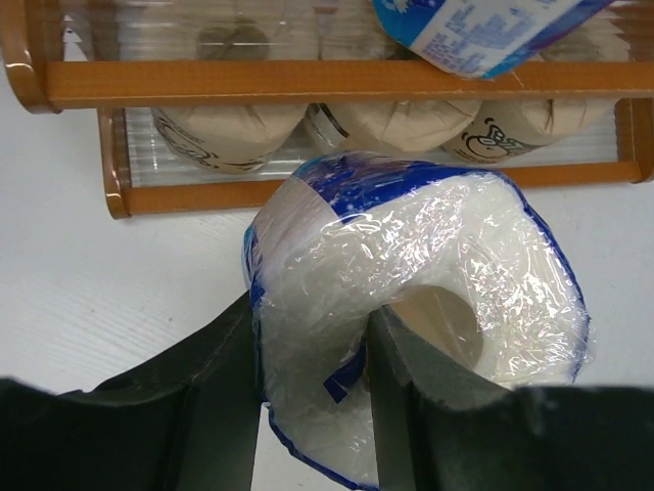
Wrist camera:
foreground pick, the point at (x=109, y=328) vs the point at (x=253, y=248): The point at (x=253, y=248).
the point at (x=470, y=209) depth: 12 cm.
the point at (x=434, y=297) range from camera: 14 cm.
